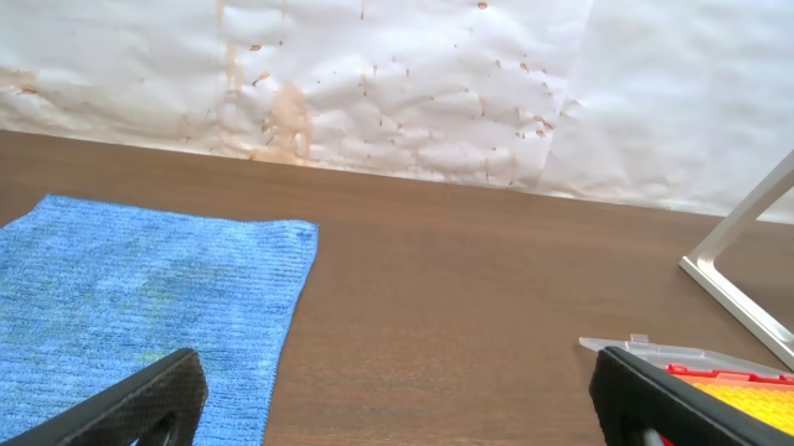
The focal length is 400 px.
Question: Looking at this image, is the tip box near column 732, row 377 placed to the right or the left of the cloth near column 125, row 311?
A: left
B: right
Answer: B

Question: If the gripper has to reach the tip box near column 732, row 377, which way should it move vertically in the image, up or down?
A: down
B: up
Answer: A

